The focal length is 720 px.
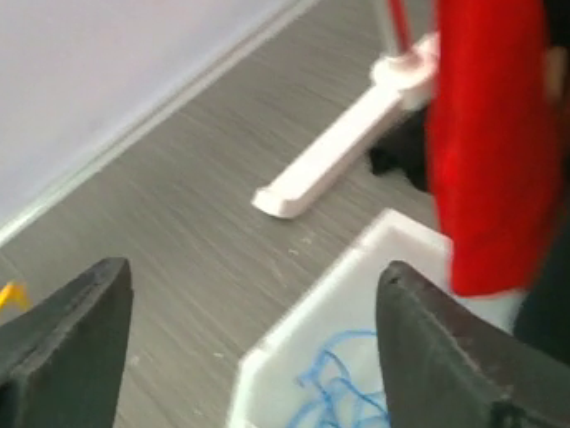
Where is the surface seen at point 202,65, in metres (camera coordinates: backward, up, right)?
(-0.853, 0.179, -0.099)

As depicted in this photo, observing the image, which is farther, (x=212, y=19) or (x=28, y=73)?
(x=212, y=19)

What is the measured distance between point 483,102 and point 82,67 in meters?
0.561

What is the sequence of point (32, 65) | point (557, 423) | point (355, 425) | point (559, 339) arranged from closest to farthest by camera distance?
point (557, 423), point (559, 339), point (355, 425), point (32, 65)

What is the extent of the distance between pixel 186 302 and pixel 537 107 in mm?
350

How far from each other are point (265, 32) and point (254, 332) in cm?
38.7

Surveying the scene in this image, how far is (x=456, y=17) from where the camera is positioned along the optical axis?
0.285 metres

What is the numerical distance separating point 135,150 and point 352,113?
0.230m

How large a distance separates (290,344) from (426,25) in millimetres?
410

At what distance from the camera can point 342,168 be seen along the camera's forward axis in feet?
2.012

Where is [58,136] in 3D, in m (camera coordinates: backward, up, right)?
(-0.779, 0.085, -0.249)

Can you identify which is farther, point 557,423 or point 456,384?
point 456,384

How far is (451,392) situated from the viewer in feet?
0.303

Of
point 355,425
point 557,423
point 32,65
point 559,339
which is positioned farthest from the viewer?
point 32,65

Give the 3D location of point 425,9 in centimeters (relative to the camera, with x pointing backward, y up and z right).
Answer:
(-73.3, 21.1, 14.3)

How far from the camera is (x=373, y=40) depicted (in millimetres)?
722

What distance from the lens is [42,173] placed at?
0.783 meters

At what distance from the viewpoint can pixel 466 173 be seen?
333mm

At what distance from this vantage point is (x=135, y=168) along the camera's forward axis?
701 millimetres

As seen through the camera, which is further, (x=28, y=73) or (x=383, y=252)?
(x=28, y=73)

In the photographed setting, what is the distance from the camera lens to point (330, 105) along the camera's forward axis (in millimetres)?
678

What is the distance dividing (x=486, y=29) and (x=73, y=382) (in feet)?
0.712

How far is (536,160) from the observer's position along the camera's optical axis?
323mm
